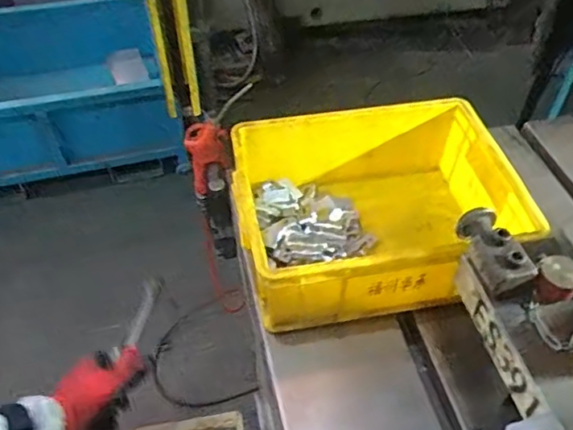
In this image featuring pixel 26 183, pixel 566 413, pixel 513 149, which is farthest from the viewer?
pixel 26 183

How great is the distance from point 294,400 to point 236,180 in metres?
0.271

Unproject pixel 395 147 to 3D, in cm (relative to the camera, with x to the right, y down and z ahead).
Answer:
(16.2, -10.0, 81.5)

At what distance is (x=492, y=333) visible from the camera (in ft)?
1.831

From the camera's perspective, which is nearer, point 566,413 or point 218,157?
point 566,413

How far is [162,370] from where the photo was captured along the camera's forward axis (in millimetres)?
1747

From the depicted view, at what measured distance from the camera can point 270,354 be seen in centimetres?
66.0

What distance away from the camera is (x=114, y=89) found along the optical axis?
78.10 inches

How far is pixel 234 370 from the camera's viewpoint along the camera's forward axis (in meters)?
1.742

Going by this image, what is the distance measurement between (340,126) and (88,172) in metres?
1.695

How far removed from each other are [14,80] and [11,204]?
693 millimetres

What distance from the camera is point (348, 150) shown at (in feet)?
2.626

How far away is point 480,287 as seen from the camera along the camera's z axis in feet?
1.885

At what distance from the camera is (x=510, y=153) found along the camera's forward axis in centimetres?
92.1

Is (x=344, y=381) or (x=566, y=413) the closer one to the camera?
(x=566, y=413)

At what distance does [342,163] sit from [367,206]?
0.075 metres

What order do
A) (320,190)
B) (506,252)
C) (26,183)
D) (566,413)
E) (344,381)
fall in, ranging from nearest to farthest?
(566,413) < (506,252) < (344,381) < (320,190) < (26,183)

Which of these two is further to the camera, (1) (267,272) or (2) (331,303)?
(2) (331,303)

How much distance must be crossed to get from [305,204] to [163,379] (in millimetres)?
1176

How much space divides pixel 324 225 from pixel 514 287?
10.33 inches

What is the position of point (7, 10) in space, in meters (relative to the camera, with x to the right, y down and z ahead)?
(-1.166, -0.853, 2.290)

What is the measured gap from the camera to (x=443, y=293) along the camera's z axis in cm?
68.4

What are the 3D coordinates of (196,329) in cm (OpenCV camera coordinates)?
(-29.6, 37.8, 180.7)
